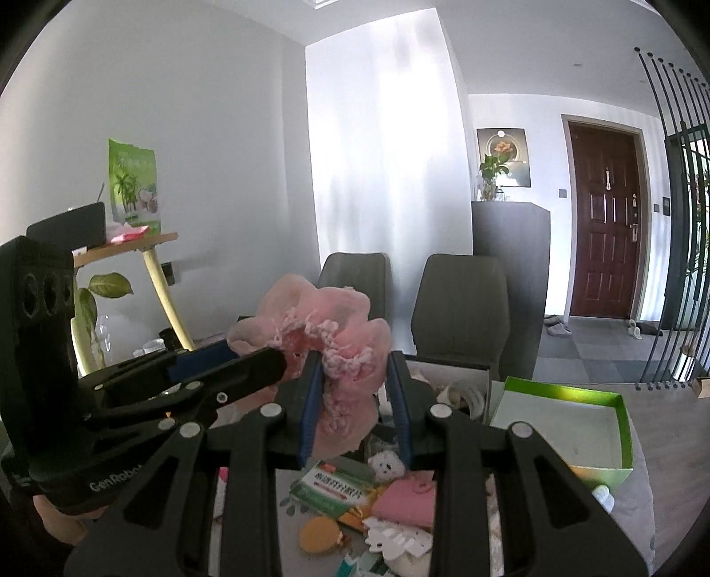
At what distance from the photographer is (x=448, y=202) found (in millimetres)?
1191

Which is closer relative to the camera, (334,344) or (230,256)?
(334,344)

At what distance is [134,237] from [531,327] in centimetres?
149.0

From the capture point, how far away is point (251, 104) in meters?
1.03

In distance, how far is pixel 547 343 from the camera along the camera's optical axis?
1900 millimetres

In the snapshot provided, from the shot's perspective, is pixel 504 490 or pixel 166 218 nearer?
pixel 504 490

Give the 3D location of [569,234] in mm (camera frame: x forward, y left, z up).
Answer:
(1977, -2028, 522)

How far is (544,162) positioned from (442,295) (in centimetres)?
194.6

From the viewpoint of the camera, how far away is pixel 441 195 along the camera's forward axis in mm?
1200

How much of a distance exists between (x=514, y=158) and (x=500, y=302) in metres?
1.79

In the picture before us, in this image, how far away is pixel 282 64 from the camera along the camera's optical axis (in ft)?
3.67

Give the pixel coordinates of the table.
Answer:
[639,480]

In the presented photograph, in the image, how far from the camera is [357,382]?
0.11 metres

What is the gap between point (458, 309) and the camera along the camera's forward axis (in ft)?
3.87

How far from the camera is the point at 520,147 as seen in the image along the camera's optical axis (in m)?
1.95

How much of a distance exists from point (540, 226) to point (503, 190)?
4.742 feet

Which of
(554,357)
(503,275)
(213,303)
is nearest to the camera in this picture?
(213,303)

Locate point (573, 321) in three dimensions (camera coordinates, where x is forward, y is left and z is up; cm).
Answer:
(213.8, -223.7, -32.8)
